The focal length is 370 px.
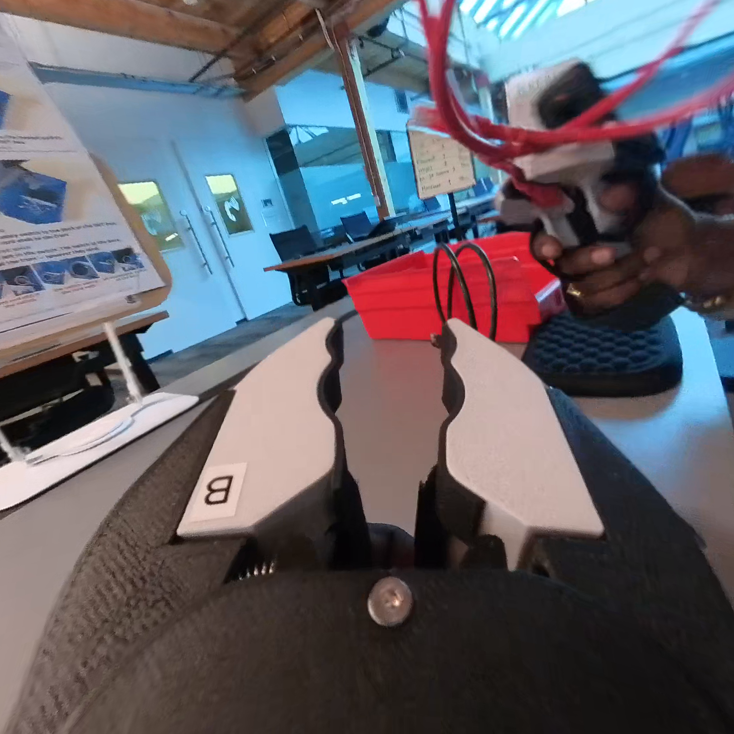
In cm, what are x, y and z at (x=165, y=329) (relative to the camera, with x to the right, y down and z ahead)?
(-240.0, -48.6, 466.2)

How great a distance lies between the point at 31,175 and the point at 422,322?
1.709ft

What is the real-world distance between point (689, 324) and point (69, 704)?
47.6 centimetres

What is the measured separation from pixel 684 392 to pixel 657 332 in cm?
7.9

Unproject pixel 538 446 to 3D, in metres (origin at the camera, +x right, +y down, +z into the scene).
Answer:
(0.037, 0.016, 0.075)

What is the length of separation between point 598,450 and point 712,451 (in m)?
0.205

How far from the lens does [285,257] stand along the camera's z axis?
322.0 centimetres

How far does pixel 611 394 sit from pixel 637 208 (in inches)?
5.49

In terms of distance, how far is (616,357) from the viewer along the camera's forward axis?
0.952 ft

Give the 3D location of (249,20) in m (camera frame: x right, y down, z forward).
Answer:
(-1.384, -4.238, 4.371)

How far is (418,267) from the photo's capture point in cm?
68.1

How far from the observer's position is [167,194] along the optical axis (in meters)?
4.592

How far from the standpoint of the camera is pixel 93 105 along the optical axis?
13.135 feet

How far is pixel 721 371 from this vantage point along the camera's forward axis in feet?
1.073

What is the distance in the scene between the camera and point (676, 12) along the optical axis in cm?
383.9

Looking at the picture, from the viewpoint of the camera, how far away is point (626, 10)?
4.068 metres

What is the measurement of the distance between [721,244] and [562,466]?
27.9cm

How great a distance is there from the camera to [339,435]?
8.2cm
